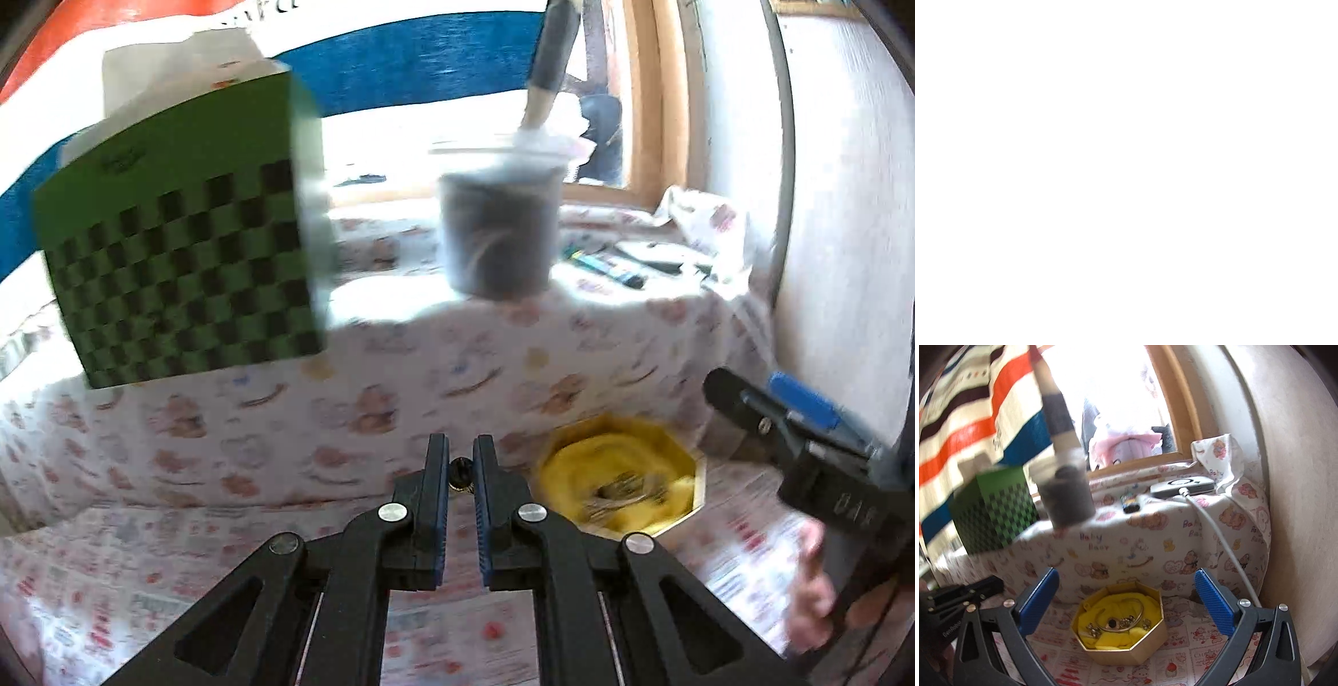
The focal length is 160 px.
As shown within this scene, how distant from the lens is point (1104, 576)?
0.765 ft

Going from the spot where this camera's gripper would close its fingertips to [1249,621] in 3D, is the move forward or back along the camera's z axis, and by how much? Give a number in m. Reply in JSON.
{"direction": "back", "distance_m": 0.083}

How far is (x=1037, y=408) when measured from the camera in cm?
17.2

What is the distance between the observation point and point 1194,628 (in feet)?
0.560

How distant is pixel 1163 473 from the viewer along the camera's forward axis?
28.1 cm

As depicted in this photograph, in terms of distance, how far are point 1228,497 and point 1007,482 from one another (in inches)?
14.28

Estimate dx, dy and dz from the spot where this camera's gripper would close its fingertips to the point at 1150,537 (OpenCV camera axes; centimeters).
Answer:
(2.7, -1.8, 6.7)

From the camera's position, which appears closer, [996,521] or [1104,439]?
[996,521]

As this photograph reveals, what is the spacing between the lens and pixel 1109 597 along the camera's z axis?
8.96 inches

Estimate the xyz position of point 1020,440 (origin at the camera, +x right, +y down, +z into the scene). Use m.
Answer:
(-0.203, -0.154, 0.225)

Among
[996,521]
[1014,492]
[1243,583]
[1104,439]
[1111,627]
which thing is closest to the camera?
[1111,627]

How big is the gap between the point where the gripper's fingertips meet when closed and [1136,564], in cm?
8.5

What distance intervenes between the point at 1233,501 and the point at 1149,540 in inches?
4.74

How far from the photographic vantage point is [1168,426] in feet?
1.037

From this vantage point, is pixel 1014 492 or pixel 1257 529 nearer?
pixel 1257 529

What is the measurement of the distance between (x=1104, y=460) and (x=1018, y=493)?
22.2 cm

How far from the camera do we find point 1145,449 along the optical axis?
1.216ft

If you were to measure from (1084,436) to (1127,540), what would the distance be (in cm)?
52.7

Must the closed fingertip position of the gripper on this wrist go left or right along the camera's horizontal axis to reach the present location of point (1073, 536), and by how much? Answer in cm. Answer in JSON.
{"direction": "left", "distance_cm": 7.3}

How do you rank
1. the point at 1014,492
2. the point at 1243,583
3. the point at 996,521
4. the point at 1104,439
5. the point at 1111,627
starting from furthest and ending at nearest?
the point at 1104,439 > the point at 1014,492 > the point at 1243,583 > the point at 996,521 > the point at 1111,627

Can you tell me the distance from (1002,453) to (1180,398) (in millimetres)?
452

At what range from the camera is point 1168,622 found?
192 mm

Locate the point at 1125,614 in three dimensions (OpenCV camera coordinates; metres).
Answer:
(-0.003, 0.130, 0.201)

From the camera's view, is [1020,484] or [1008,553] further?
[1020,484]

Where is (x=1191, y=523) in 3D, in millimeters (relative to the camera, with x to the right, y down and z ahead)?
(79, 2, 191)

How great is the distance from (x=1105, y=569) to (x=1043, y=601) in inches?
5.94

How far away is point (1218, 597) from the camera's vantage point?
0.070 meters
